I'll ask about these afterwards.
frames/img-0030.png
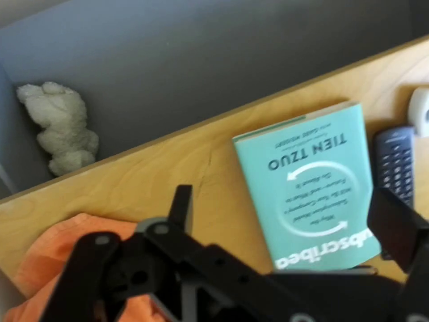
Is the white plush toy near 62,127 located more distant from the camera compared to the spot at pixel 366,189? Yes.
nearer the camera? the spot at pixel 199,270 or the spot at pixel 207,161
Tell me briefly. The spot at pixel 199,270, it seems.
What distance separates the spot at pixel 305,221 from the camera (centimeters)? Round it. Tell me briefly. Roughly 44 cm from the viewpoint.
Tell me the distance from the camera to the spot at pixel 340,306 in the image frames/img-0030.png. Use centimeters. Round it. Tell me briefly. Estimated at 8 cm.
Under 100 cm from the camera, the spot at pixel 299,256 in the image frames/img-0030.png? Yes.
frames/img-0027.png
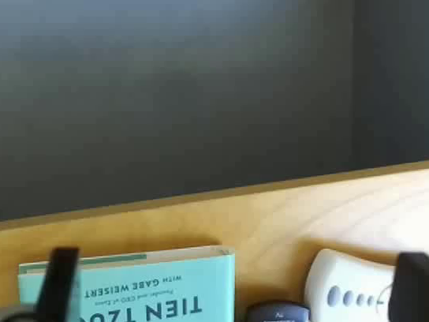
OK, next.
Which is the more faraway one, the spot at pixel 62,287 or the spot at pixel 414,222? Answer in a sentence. The spot at pixel 414,222 is more distant.
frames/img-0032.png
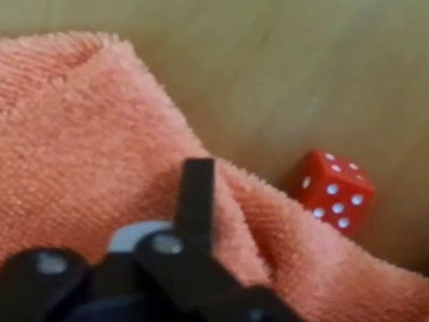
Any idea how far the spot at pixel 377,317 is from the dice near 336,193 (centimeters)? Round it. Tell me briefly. About 3 cm apart.
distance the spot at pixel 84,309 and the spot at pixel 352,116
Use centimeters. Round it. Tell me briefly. roughly 10 cm
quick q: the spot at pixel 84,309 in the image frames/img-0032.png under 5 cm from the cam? No.
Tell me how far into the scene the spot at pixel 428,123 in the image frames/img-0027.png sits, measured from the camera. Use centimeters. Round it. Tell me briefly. 60 cm.
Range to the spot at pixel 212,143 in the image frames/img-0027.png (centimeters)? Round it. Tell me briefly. Roughly 69 cm.
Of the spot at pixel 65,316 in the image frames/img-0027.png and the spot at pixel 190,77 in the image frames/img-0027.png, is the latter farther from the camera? Yes.
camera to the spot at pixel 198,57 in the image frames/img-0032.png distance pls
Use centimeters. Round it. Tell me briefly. Close to 18 cm.
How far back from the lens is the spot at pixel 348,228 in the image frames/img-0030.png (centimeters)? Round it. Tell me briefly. 45 cm, roughly.
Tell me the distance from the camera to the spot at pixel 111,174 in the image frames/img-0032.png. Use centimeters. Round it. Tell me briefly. Roughly 16 cm from the viewpoint.
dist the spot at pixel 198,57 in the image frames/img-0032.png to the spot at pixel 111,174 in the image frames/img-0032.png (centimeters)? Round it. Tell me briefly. Roughly 4 cm in a straight line.
